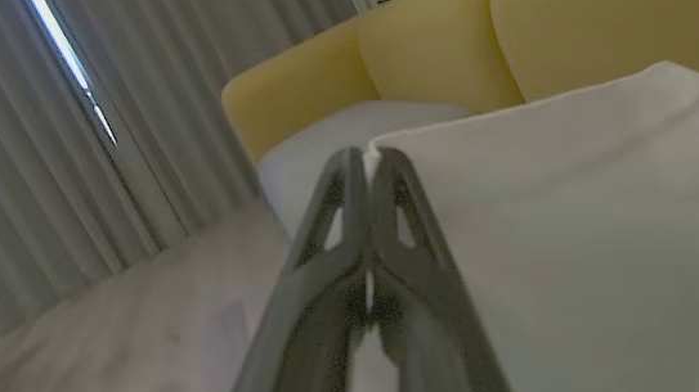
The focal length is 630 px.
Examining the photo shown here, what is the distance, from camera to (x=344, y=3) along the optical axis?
3.381 meters

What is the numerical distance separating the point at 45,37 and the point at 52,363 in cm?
159.8

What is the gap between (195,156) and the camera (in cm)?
335.1

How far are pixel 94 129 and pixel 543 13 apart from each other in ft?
8.654

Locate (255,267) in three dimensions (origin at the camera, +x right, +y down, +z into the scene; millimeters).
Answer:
(-344, 260, 2377)

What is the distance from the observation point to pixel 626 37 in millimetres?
1005

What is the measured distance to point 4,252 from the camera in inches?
127.38

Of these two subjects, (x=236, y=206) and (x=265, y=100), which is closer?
(x=265, y=100)

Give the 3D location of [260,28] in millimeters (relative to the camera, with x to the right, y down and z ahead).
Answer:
(-476, -900, 3304)

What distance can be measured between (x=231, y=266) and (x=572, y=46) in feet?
5.601

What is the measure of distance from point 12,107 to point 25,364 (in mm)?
1281

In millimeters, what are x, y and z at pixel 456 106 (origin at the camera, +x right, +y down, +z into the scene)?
(305, -258, 1765)

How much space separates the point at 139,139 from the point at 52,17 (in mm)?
746

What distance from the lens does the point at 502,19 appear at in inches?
53.49

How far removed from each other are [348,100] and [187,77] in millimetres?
1136

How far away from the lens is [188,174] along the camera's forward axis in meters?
3.359

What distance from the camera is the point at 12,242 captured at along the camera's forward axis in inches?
127.38

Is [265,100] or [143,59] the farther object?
[143,59]

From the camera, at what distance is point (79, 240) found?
10.837 ft

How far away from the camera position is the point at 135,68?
126.22 inches
